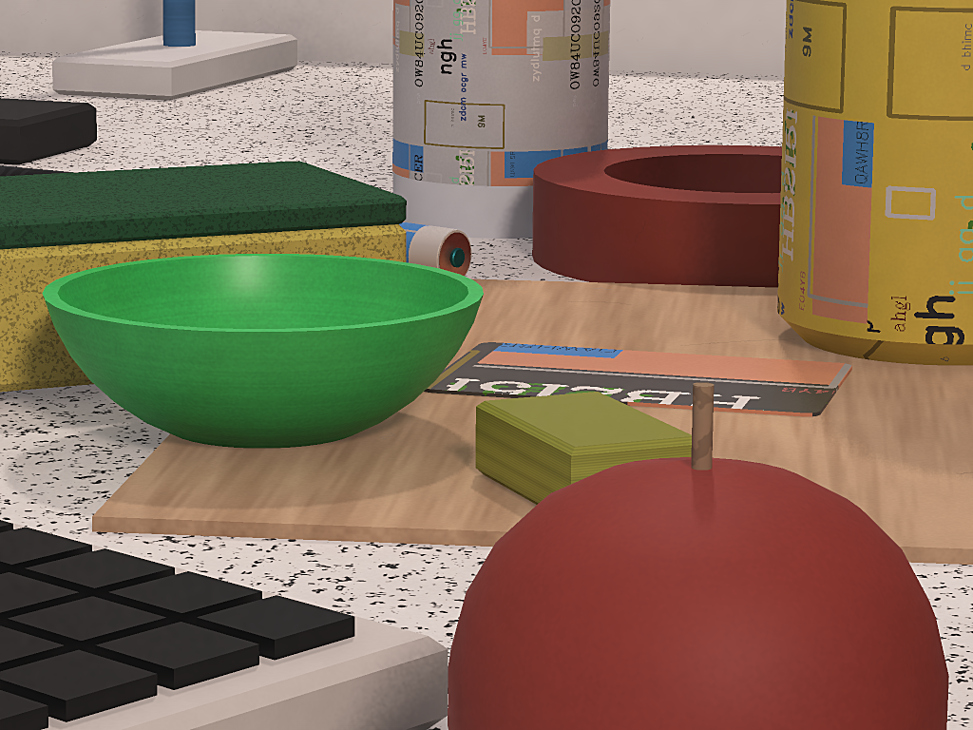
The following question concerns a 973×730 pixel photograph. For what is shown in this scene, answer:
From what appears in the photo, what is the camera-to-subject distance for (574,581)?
0.352 metres

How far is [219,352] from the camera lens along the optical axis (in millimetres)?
579

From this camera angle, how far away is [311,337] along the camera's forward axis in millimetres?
579

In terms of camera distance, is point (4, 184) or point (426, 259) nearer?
point (4, 184)

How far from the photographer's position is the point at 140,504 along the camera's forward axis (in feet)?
1.844

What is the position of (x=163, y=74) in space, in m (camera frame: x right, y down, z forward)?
(-0.125, -0.112, 1.192)

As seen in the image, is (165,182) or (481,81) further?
(481,81)

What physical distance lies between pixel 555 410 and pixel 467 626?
0.697ft

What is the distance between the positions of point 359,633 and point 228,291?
224 millimetres

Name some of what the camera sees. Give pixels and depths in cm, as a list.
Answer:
- bowl (263, 365): 58.1 cm
- block (566, 440): 55.1 cm

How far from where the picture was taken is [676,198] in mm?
794

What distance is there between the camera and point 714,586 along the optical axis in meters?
0.347

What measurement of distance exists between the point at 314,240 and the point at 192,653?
26.3cm

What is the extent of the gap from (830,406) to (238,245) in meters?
0.133

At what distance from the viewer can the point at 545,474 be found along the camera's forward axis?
556 millimetres

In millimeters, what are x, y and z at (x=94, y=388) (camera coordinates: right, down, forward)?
(-86, 5, 674)

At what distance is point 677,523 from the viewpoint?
35.4 cm

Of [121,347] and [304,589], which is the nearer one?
[304,589]
